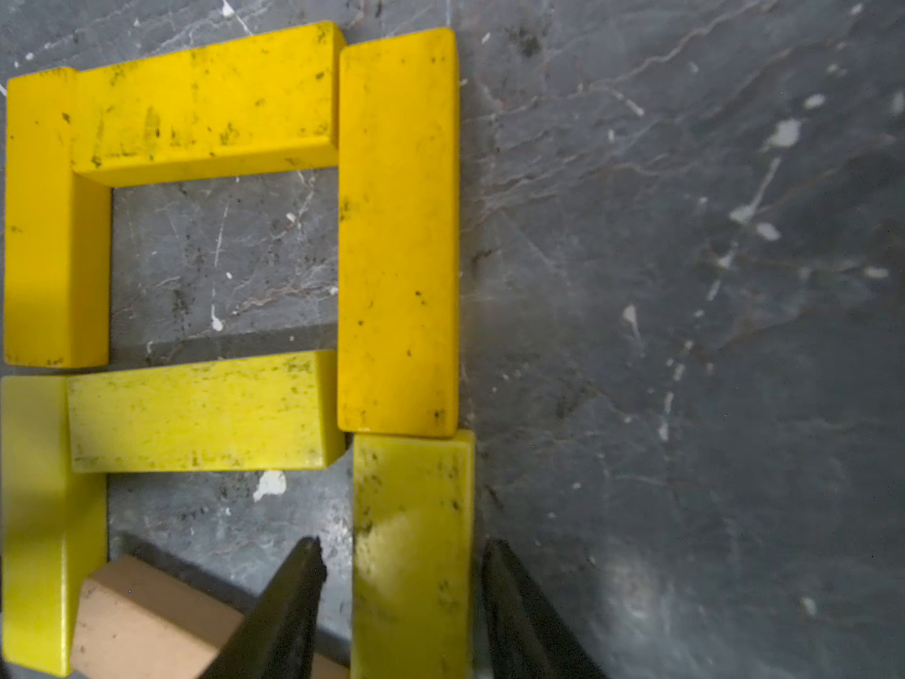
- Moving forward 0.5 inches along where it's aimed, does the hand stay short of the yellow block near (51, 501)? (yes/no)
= Yes
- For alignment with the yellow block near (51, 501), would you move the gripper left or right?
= left
